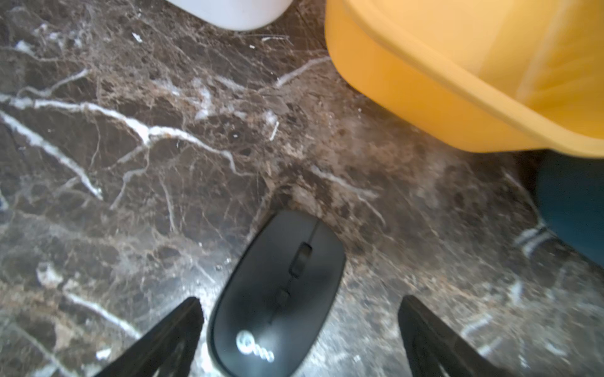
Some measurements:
Question: Tell me the distance from the camera to the surface at <418, 97>. Answer in cm.
Answer: 10.0 centimeters

Question: Tell me the distance from the camera to the surface at <55, 34>. Answer in cm.
Answer: 13.3 centimeters

Question: Tell me the distance from the camera to the surface at <363, 90>. Answer in cm.
Answer: 12.6 centimeters

Question: Tell me the distance from the camera to the surface at <270, 201>. Answer in cm.
Answer: 13.8 centimeters

Question: Tell me the distance from the camera to the surface at <546, 121>. Answer in cm.
Answer: 7.6 centimeters

Question: Tell me the distance from the camera to the surface at <295, 209>. Answer in cm.
Answer: 13.8 centimeters

Question: Depth of the surface at <368, 342> from the viewer? Answer in cm.
Answer: 14.0 centimeters

